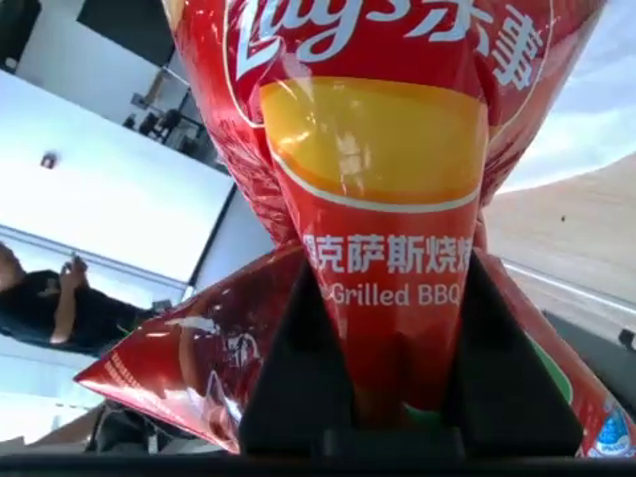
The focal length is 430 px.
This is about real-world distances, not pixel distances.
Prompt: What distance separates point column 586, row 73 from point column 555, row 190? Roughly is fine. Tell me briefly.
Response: Roughly 10 centimeters.

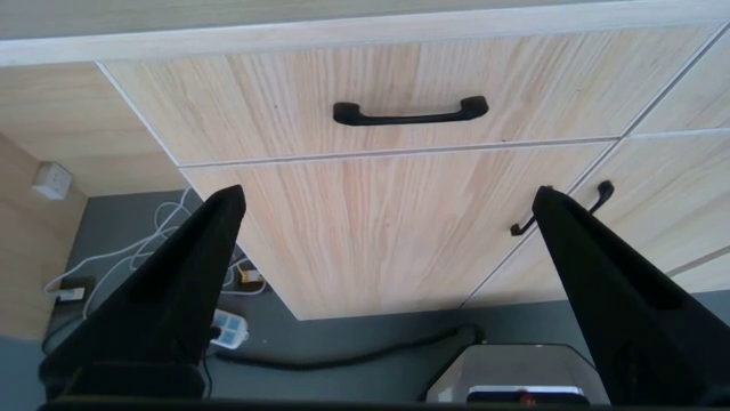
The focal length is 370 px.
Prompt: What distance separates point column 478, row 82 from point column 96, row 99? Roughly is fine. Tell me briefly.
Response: Roughly 88 centimeters.

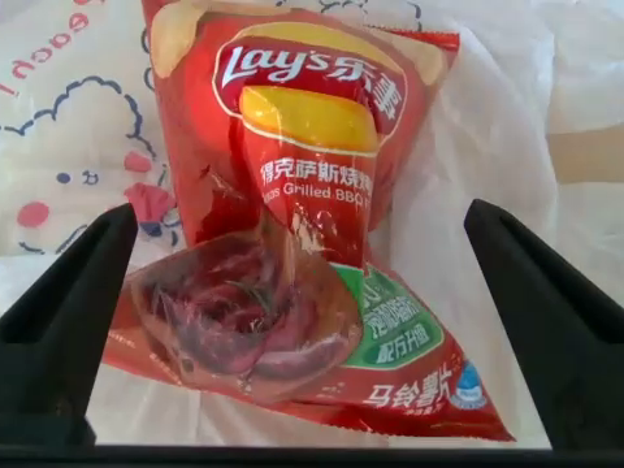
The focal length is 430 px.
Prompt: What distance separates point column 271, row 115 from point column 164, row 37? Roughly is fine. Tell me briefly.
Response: Roughly 7 centimeters.

